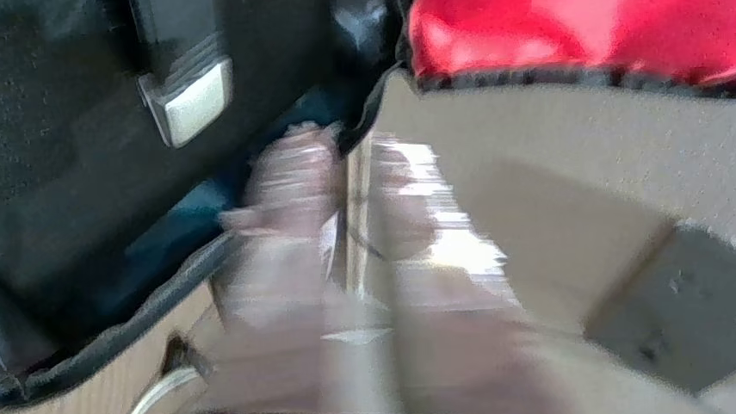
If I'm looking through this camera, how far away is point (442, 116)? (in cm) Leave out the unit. 47.2
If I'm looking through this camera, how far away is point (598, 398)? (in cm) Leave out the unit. 59.5
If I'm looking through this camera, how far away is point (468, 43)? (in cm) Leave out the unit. 29.2
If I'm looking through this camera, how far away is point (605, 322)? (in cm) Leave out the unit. 51.2
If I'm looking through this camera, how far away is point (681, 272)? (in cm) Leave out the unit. 42.9
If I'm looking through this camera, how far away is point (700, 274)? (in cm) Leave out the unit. 41.9
